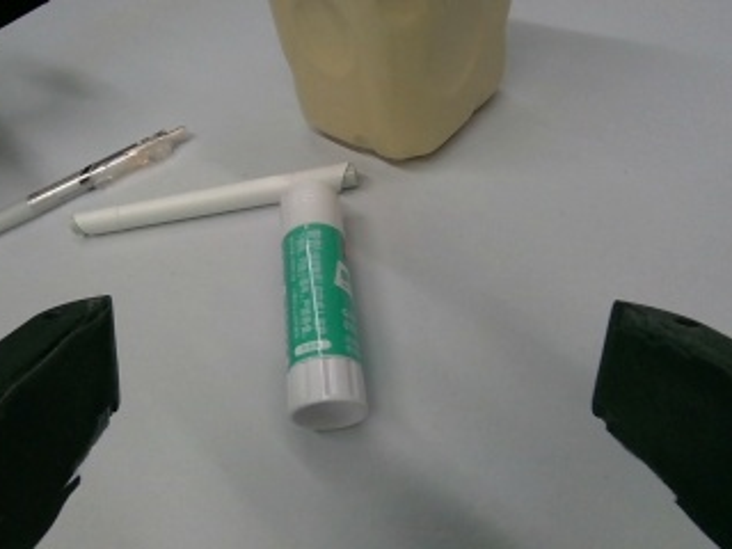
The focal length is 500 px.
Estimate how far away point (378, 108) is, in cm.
20.4
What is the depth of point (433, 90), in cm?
19.8
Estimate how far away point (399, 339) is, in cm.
17.7
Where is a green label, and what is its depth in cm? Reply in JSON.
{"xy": [323, 325], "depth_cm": 16.0}
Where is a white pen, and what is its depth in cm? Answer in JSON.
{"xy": [147, 152], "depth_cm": 28.1}
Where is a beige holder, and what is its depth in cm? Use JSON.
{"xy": [396, 62], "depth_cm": 18.4}
